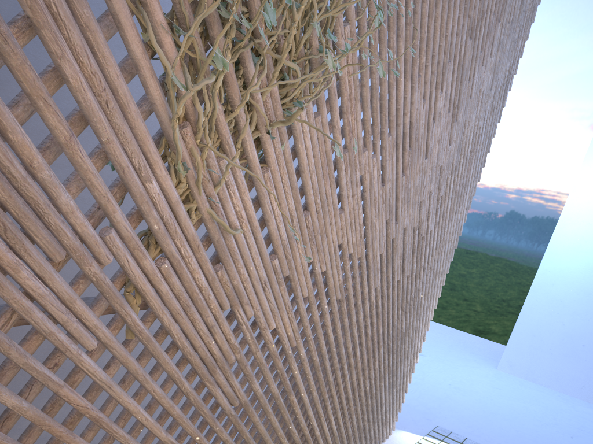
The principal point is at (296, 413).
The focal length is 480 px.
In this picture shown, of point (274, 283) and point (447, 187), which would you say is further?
point (447, 187)

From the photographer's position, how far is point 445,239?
3.79 m

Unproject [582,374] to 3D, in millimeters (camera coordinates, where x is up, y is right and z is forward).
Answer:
(636, 4731, 7887)

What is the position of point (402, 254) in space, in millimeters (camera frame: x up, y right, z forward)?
(977, 647, 2919)

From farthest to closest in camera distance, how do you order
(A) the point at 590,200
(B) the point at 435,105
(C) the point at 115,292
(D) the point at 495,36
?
(A) the point at 590,200 → (D) the point at 495,36 → (B) the point at 435,105 → (C) the point at 115,292

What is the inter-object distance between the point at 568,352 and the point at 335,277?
23.7 feet

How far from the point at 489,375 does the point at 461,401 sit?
193 cm

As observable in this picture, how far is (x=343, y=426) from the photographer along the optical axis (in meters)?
3.48

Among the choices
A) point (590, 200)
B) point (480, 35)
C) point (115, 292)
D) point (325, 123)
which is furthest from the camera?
point (590, 200)

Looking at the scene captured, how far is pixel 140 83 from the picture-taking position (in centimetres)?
241

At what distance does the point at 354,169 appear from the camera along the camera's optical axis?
1.91 meters

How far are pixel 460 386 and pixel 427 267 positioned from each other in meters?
3.86

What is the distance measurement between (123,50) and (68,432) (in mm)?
2151

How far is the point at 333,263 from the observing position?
82.1 inches

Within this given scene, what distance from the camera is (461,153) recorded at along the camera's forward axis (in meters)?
3.28

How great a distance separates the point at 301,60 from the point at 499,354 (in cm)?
944

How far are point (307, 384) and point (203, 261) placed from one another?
1260 millimetres

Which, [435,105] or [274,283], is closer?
[274,283]

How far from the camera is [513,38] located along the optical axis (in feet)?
10.8

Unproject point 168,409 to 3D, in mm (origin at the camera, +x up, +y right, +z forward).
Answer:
(11, -386, 1435)

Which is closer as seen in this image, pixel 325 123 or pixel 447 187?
pixel 325 123

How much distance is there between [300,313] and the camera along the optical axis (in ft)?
6.61

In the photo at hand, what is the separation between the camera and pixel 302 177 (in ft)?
5.34
